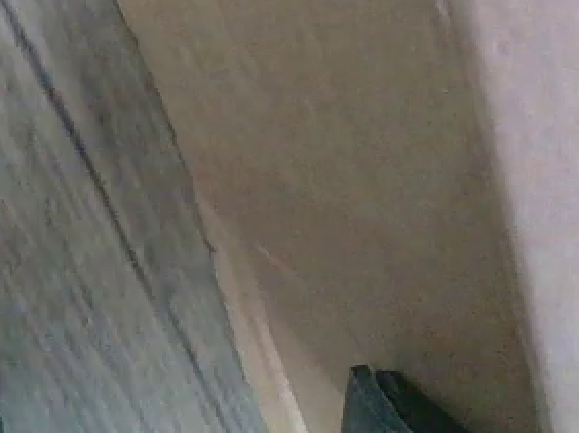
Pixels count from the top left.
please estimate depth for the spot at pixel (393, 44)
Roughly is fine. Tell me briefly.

About 66mm.

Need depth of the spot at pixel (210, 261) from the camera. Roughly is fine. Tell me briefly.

About 114mm.

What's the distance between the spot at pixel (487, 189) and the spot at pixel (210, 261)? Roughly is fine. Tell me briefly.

Just about 55mm.

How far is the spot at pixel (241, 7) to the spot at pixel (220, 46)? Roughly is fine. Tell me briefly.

approx 8mm

